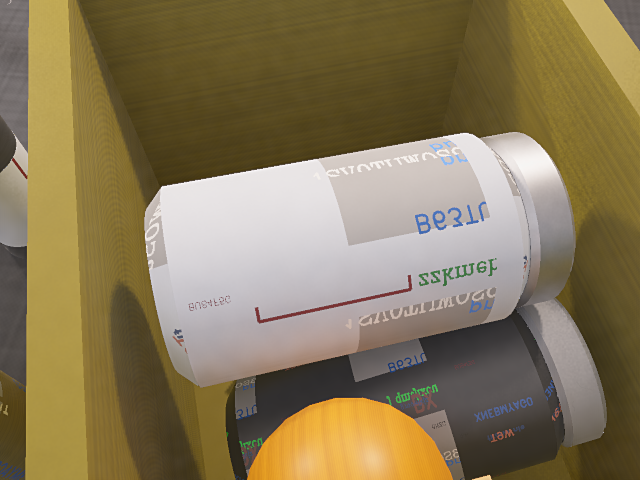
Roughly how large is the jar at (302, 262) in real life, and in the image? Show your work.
True size: about 12.6 cm
Edge pixels: (153, 292), (571, 209)
Apparent size = sqrt((571 - 153)^2 + (292 - 209)^2) = 426 px
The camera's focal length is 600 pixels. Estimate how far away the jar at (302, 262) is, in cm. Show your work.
Depth = focal length * true size / apparent size = 600 * 12.6 / 426 = 17.7 cm
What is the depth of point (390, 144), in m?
0.37
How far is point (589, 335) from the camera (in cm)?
24.4
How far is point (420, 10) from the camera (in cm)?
28.2
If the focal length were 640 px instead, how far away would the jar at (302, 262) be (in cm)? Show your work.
Depth = focal length * true size / apparent size = 640 * 12.6 / 426 = 18.9 cm
